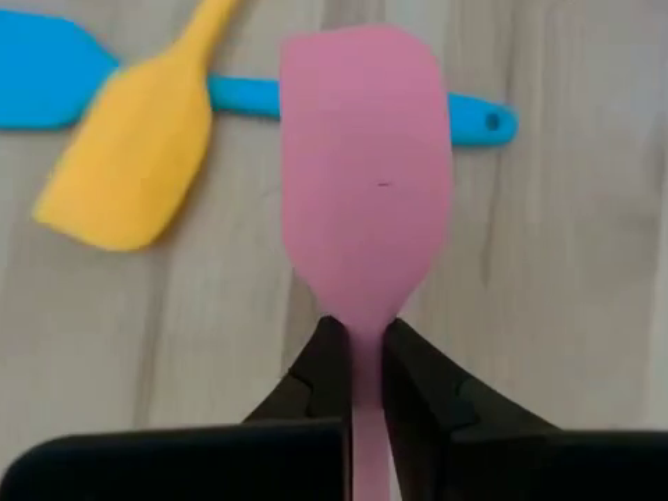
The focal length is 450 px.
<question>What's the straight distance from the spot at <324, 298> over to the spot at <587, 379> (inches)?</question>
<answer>approx. 4.7 inches</answer>
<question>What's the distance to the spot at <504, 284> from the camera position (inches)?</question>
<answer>approx. 6.3 inches</answer>
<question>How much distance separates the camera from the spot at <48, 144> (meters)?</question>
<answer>approx. 0.143 meters</answer>
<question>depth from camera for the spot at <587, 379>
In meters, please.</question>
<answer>approx. 0.163 meters</answer>
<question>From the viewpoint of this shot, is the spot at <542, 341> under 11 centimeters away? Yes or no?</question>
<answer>no</answer>
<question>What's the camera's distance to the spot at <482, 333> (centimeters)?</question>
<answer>approx. 15.9 centimeters</answer>
